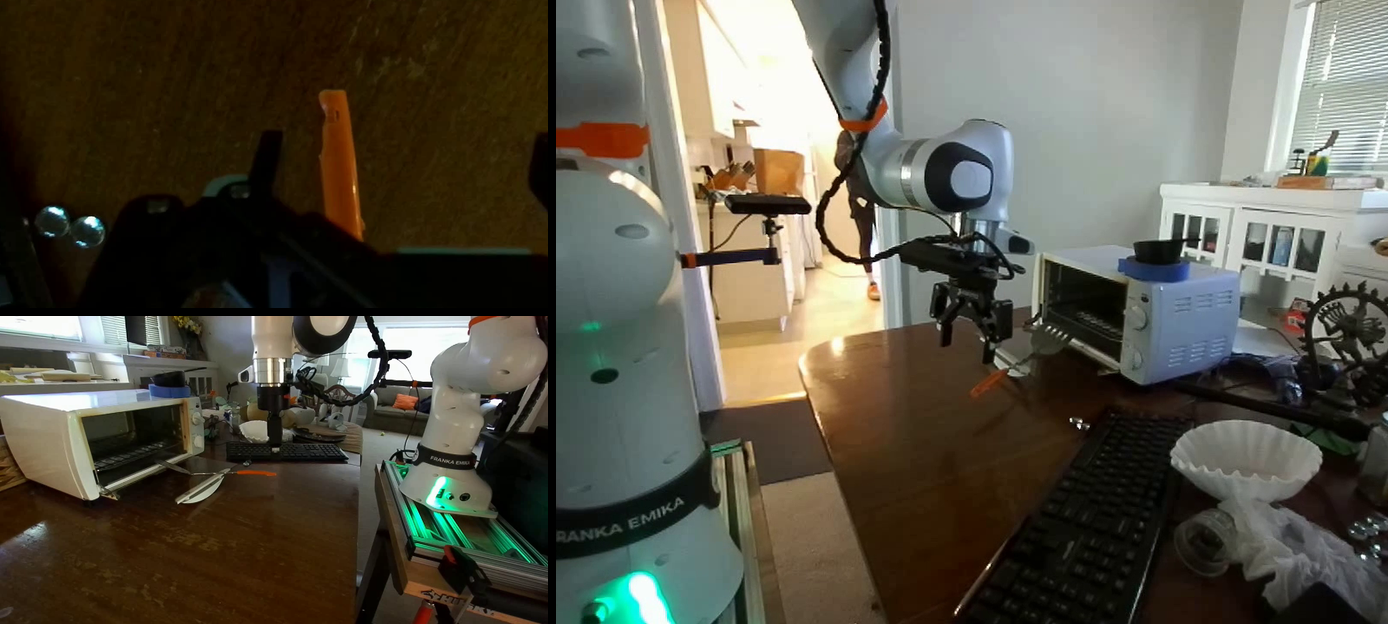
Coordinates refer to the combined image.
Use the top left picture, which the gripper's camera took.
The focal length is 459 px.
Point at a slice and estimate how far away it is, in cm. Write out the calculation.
Location: (341, 169)
Opposite edges: (319, 167), (357, 163)
Apparent span = √((357 - 319)² + (167 - 163)²) = 38 px
Actual span ≈ 1.8 cm
Distance = focal length × actual span / apparent span = 459 × 1.8 / 38 = 21.7 cm
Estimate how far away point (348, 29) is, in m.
0.244
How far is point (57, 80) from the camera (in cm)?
24.2
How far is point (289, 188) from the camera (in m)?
0.267
